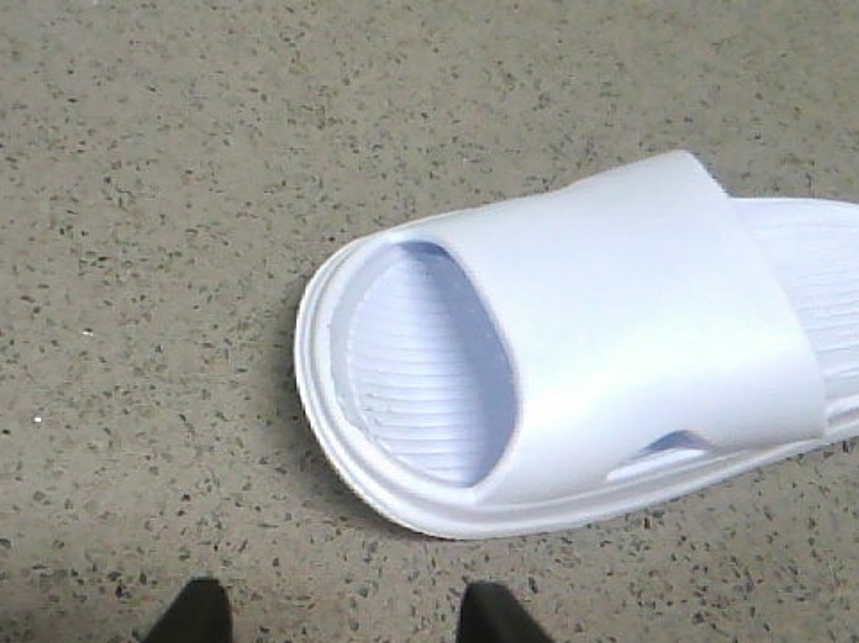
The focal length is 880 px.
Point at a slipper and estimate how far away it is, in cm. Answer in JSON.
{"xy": [593, 349], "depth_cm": 22.0}
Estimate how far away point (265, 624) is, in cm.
21.3
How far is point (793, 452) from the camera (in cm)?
27.4
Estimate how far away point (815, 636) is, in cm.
25.3
